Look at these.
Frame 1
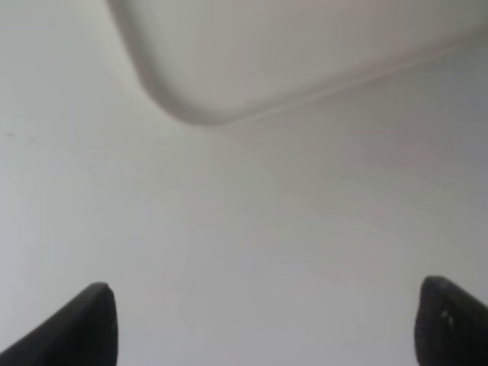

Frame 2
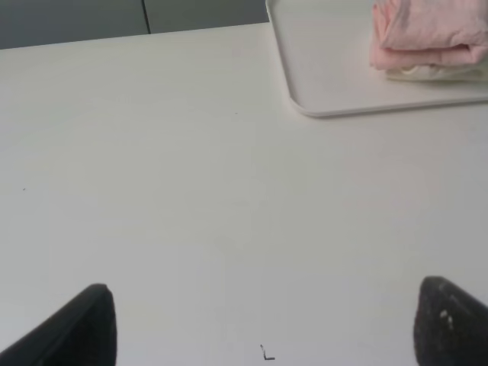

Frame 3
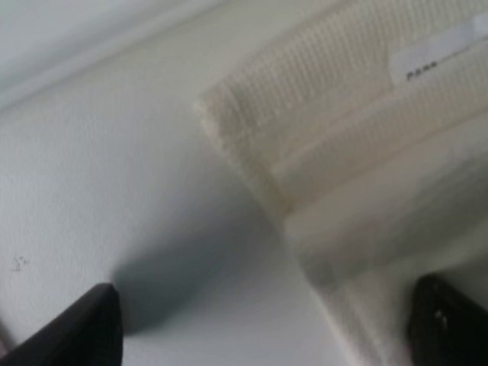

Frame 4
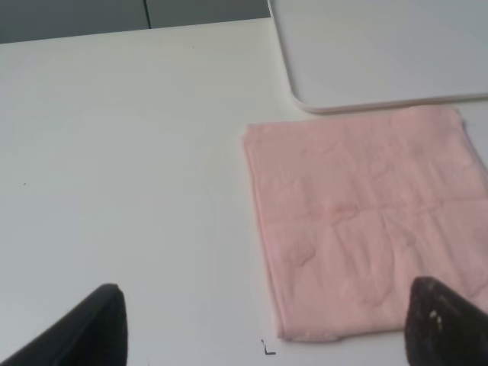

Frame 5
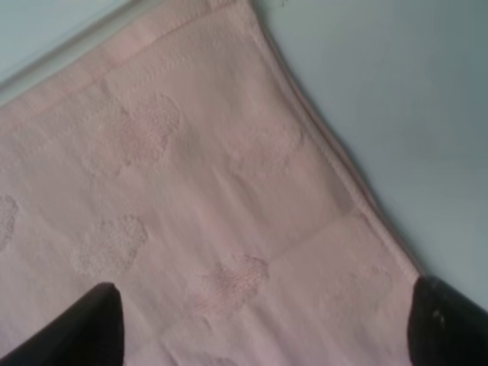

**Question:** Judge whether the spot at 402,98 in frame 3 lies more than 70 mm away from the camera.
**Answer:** yes

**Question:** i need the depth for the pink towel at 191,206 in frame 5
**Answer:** Approximately 231 mm.

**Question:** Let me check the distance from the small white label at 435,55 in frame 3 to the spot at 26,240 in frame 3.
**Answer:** Best guess: 106 mm.

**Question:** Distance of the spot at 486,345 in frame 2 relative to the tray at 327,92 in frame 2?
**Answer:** ~507 mm

